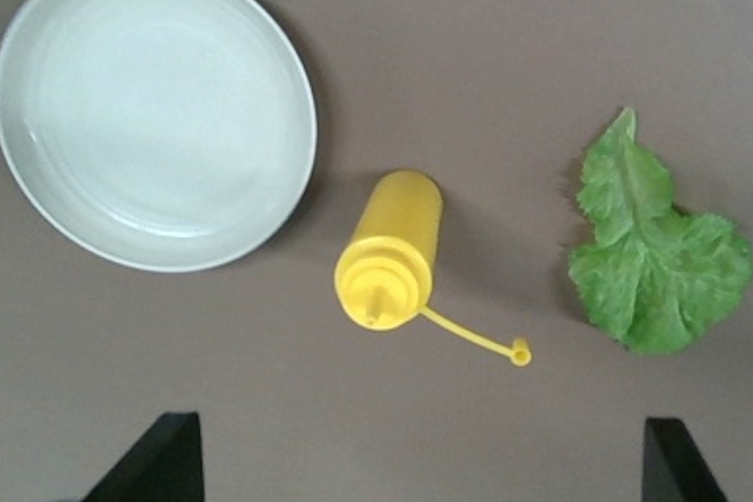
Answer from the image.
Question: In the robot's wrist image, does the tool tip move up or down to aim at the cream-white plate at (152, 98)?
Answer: up

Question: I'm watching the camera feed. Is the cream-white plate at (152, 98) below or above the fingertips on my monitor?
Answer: above

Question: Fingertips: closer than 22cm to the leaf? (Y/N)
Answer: N

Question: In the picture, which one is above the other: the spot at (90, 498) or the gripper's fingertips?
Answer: the gripper's fingertips

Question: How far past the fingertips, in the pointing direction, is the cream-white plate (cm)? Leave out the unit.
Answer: 32.8

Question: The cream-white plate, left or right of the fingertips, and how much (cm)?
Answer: 19.6 left

